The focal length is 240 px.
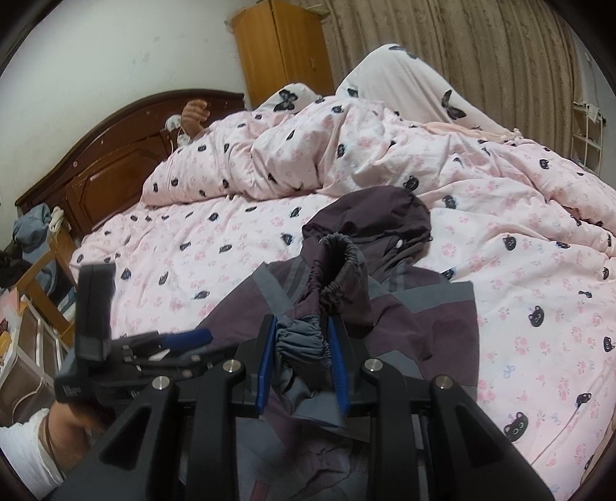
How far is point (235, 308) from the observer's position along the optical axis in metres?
0.295

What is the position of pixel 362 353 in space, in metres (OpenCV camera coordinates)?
(0.024, 0.037, 0.085)

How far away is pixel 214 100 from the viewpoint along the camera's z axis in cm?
136.0

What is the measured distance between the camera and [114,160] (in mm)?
942

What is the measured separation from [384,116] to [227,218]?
1.658 feet

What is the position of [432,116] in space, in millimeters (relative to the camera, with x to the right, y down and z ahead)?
(467, -505, 637)

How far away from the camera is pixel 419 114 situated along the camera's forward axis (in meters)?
0.670

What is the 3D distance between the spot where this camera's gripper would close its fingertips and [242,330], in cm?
15.9

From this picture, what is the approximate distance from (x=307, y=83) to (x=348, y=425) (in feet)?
6.637

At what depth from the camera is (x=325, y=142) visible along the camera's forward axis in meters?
0.484

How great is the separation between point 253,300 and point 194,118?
27.83 inches

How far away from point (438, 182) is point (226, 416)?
0.483 meters

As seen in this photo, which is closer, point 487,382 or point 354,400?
point 354,400

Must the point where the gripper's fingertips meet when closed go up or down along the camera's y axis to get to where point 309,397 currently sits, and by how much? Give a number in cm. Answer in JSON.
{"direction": "down", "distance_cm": 3.6}

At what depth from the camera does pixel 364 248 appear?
368 mm

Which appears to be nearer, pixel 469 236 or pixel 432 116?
pixel 469 236

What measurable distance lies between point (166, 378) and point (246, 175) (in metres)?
0.627

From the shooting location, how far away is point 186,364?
0.147 m

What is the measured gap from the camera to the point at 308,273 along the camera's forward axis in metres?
0.320

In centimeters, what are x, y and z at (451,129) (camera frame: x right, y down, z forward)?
(46.6, -40.4, 55.0)

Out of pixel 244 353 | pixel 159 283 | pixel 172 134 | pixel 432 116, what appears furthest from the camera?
pixel 172 134

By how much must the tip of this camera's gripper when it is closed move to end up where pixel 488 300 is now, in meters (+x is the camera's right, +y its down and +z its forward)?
(0.247, 0.019, 0.109)

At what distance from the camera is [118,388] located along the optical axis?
10.5 cm

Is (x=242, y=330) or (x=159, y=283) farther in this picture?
(x=159, y=283)

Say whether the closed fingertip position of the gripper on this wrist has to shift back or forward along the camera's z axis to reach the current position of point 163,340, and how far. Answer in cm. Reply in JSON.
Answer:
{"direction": "forward", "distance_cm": 8.5}

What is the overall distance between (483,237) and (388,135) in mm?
315

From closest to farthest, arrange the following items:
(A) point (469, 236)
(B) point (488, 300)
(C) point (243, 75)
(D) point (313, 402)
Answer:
(D) point (313, 402)
(B) point (488, 300)
(A) point (469, 236)
(C) point (243, 75)
